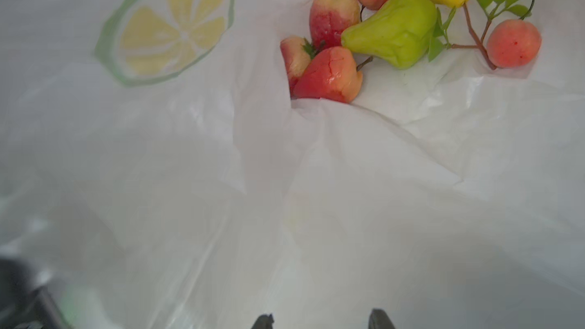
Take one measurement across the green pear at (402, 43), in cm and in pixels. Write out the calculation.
True size: about 5.8 cm
Edge pixels: (377, 11), (416, 62)
Size in the image = sqrt((416 - 377)^2 + (62 - 11)^2) = 64 px
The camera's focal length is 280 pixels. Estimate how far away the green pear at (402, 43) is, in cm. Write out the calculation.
Depth = focal length * true size / size in the image = 280 * 5.8 / 64 = 25.4 cm
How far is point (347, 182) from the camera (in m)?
0.259
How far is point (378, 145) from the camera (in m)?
0.261
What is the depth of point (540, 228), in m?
0.209
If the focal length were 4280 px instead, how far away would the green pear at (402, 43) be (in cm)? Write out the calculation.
Depth = focal length * true size / size in the image = 4280 * 5.8 / 64 = 387.9 cm
